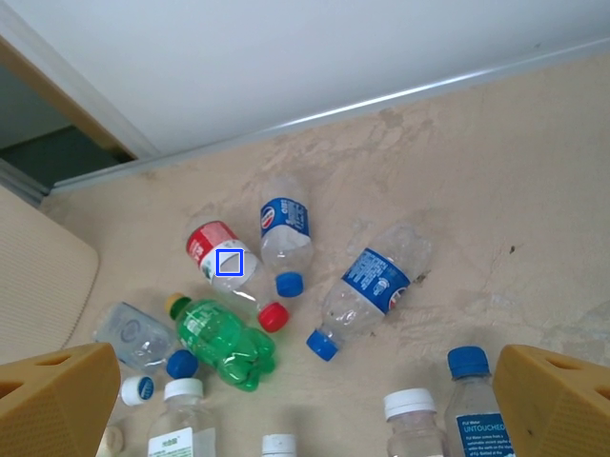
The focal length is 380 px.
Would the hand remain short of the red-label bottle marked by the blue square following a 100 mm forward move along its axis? yep
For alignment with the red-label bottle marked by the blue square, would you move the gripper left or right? left
